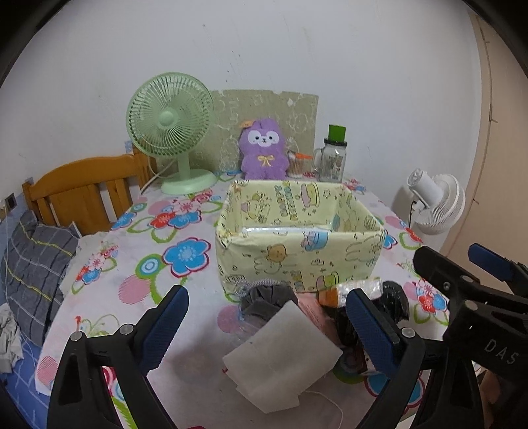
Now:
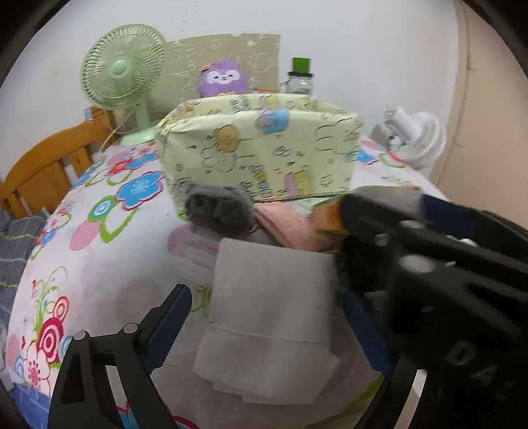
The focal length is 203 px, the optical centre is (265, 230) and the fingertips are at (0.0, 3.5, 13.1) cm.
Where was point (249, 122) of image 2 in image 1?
[296, 242]
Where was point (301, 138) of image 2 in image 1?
[335, 253]
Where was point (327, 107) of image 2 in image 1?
[358, 208]
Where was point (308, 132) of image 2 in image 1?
[341, 248]
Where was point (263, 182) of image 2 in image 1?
[299, 281]
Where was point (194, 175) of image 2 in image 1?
[246, 274]
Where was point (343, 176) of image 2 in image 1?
[364, 276]
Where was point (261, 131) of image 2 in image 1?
[305, 248]
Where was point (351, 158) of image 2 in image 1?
[373, 262]
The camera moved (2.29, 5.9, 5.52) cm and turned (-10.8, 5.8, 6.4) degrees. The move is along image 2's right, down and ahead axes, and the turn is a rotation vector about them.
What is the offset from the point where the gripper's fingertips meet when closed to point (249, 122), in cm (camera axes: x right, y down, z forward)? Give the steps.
Same point in image 1: (296, 242)
Lens distortion: too large to triangulate
Estimated depth ≈ 14.7 cm
Right of the camera ≈ -1.3 cm
Down from the camera ≈ -8.7 cm
Offset = (right, down, depth) - fingertips = (-1.3, -8.7, 14.7) - (0.0, 3.5, 13.1) = (-1.3, -12.2, 1.6) cm
Would the fingertips close on that exact spot? no
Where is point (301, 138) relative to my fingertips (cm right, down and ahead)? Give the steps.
Same point in image 1: (335, 253)
Lens distortion: too large to triangulate
Estimated depth ≈ 16.7 cm
Right of the camera ≈ 3.2 cm
Down from the camera ≈ -8.2 cm
Offset = (right, down, depth) - fingertips = (3.2, -8.2, 16.7) - (0.0, 3.5, 13.1) = (3.2, -11.7, 3.6) cm
Would the fingertips close on that exact spot? no
